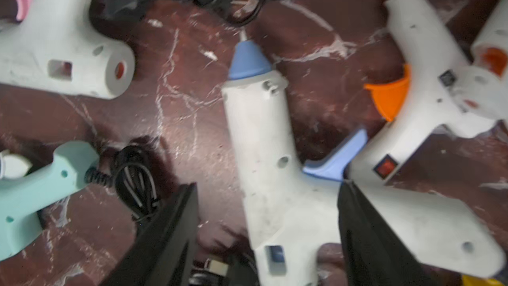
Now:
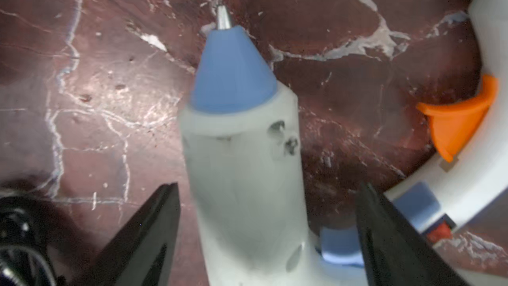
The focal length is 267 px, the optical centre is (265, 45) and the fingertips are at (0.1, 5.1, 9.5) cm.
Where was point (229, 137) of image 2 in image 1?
[243, 87]
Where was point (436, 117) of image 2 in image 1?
[374, 90]
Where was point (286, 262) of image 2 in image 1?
[277, 161]
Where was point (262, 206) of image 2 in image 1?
[261, 125]
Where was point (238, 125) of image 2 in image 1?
[248, 82]
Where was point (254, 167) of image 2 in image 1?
[256, 102]
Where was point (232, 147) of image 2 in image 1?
[245, 92]
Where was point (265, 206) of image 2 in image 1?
[264, 125]
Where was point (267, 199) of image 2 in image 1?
[264, 121]
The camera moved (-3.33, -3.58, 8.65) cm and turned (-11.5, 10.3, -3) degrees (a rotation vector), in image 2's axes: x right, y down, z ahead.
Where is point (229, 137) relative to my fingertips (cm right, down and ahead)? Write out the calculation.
In image 1: (243, 87)
Lens distortion: small
Corrected for the turn = (243, 87) rotated by (11.5, -10.3, 3) degrees = (193, 31)
Parallax in y = 31 − 137 = -106 px
Pixels from centre = 31 − 45 = -14 px
Depth = (focal length × move down − pixels from centre × move ahead) ÷ parallax = (267 × (-3.58) − (-14) × 8.65) ÷ (-106) = (-955.86 − (-121.1)) ÷ (-106) = -834.76 ÷ (-106) = 7.9 cm
Right of the camera ≈ -1.1 cm
Down from the camera ≈ 2.5 cm
Offset = (right, down, depth) − fingertips = (-1.1, 2.5, 7.9) − (0.1, 5.1, 9.5) = (-1.2, -2.6, -1.6) cm
Would the fingertips close on that exact spot? no
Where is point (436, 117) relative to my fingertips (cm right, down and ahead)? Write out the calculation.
In image 1: (374, 90)
Lens distortion: small
Corrected for the turn = (374, 90) rotated by (11.5, -10.3, 3) degrees = (319, 39)
Parallax in x = 319 − 436 = -117 px
Pixels from centre = 319 − 265 = 54 px
Depth = (focal length × move right − pixels from centre × move ahead) ÷ parallax = (267 × (-3.33) − 54 × 8.65) ÷ (-117) = (-889.11 − 467.1) ÷ (-117) = -1356.21 ÷ (-117) = 11.6 cm
Right of the camera ≈ 7.4 cm
Down from the camera ≈ 2.9 cm
Offset = (right, down, depth) − fingertips = (7.4, 2.9, 11.6) − (0.1, 5.1, 9.5) = (7.3, -2.2, 2.1) cm
Would the fingertips close on that exact spot? no
